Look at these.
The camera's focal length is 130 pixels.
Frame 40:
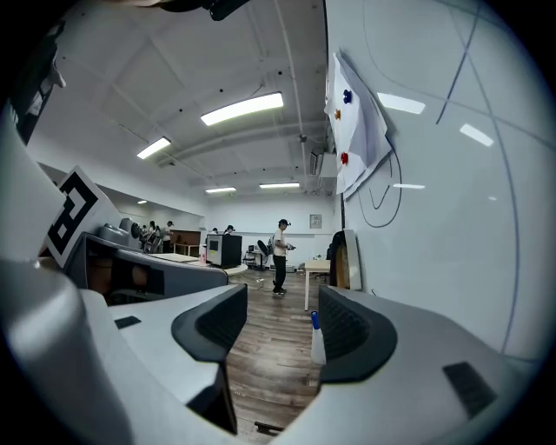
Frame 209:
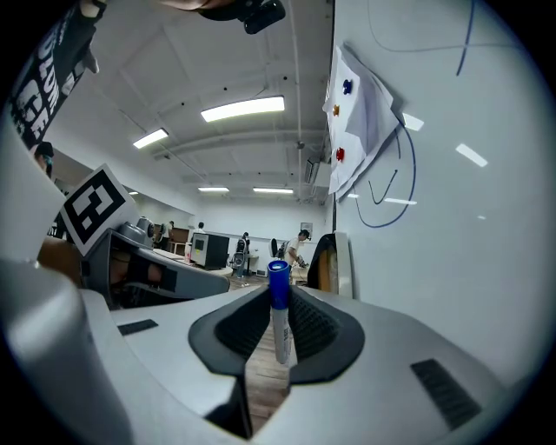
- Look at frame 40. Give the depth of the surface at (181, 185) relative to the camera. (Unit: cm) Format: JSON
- {"answer_cm": 417}
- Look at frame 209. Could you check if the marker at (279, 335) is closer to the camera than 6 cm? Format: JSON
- {"answer": false}
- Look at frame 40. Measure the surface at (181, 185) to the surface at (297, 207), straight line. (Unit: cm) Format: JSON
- {"answer_cm": 451}
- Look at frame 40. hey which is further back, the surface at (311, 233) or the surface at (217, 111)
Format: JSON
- {"answer": "surface at (311, 233)"}
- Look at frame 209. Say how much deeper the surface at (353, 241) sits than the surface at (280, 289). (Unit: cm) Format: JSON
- {"answer_cm": 7}
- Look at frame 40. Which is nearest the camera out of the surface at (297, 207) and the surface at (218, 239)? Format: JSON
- {"answer": "surface at (218, 239)"}
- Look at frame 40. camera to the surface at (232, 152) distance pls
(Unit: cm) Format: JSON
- {"answer_cm": 317}
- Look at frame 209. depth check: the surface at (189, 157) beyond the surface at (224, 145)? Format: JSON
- {"answer": true}
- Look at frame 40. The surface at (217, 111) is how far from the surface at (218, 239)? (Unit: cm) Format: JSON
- {"answer_cm": 183}
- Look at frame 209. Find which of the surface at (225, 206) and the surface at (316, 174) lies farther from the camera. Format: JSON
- {"answer": "surface at (225, 206)"}
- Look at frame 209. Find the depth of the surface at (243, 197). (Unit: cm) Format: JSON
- {"answer_cm": 504}
